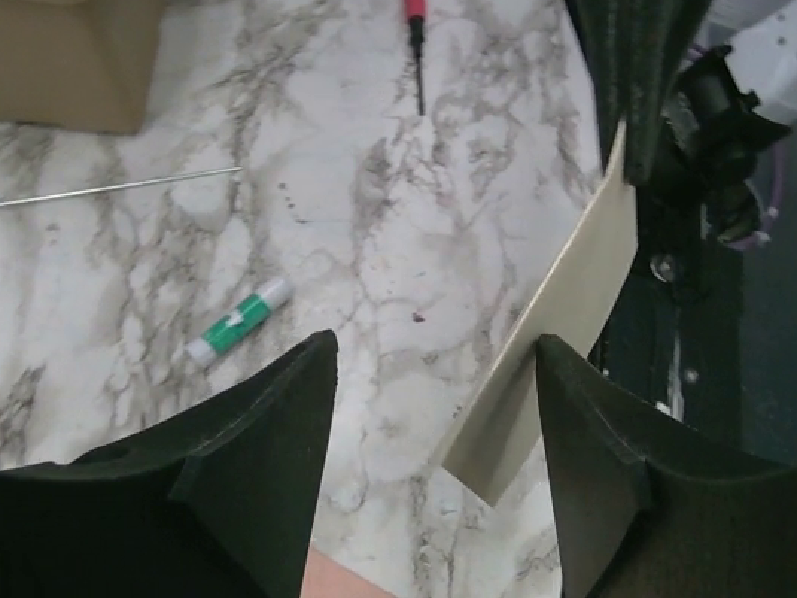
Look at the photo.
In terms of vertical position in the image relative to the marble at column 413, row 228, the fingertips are further down.
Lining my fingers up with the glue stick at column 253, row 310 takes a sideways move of 14.1 centimetres to the left.
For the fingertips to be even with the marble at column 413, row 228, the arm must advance 26.2 centimetres.
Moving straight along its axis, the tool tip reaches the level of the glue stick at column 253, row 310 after 16.5 centimetres.
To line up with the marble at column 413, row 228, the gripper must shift left.
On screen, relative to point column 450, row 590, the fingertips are higher.
